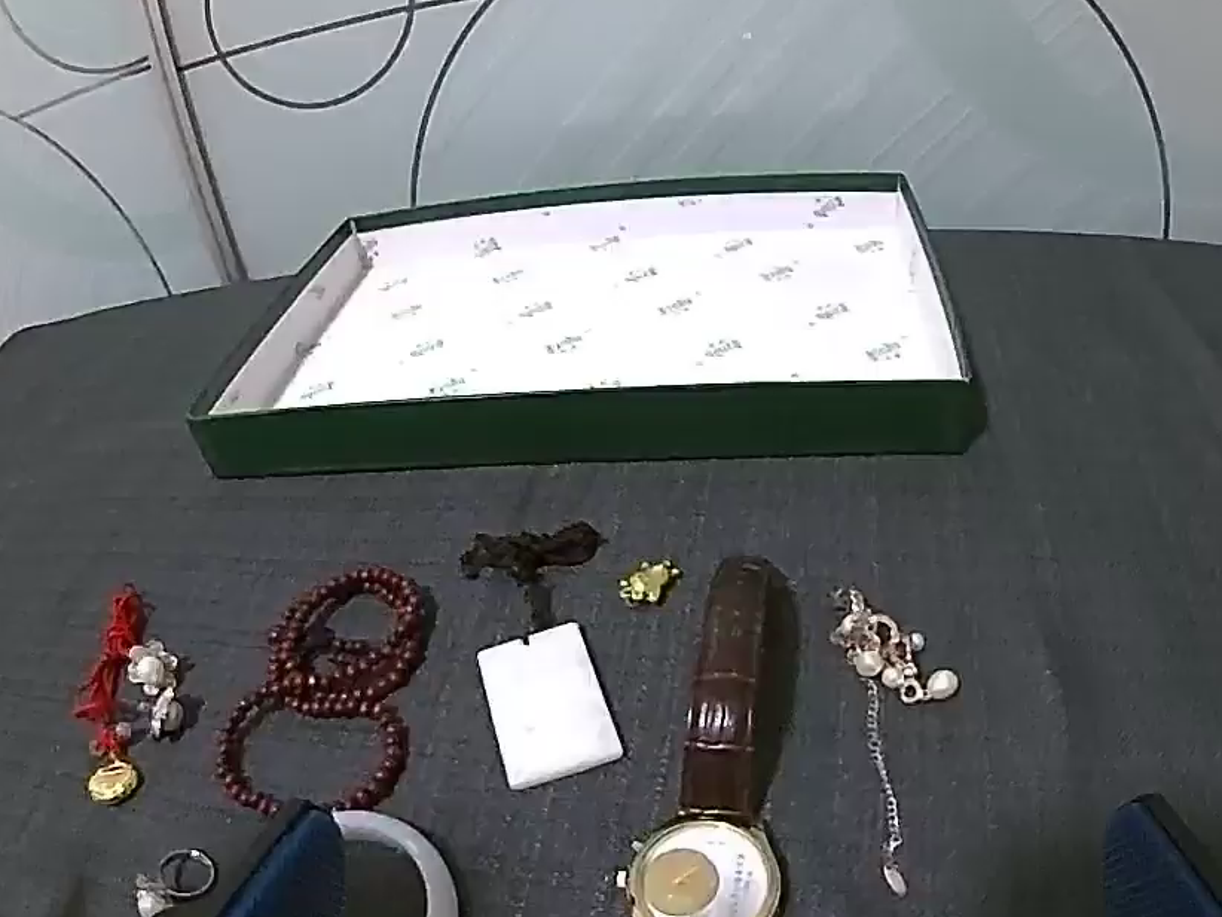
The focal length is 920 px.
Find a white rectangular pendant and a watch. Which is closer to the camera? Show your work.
White rectangular pendant: pixel (556, 730), depth ≈ 26.6 cm
Watch: pixel (705, 883), depth ≈ 22.3 cm
Comparison: 22.3 < 26.6
Closer: watch
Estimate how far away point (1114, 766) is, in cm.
24.8
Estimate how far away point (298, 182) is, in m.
0.540
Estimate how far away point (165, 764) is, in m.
0.264
